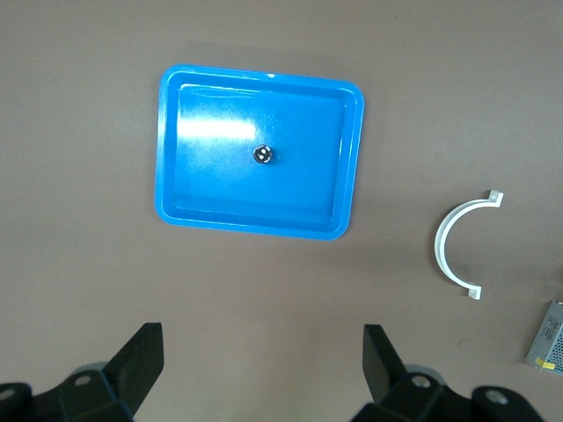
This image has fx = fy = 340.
Prompt: Does pixel (74, 69) sit beyond the 0.45 m mark from the camera?
Response: Yes.

Prompt: Does pixel (423, 397) sit beyond the 0.2 m mark from the camera?
Response: No.

Prompt: Does pixel (376, 352) sit beyond the 0.051 m mark from the camera?
Response: Yes.

Prompt: Does pixel (129, 372) sit beyond the 0.07 m mark from the camera?
Response: Yes.

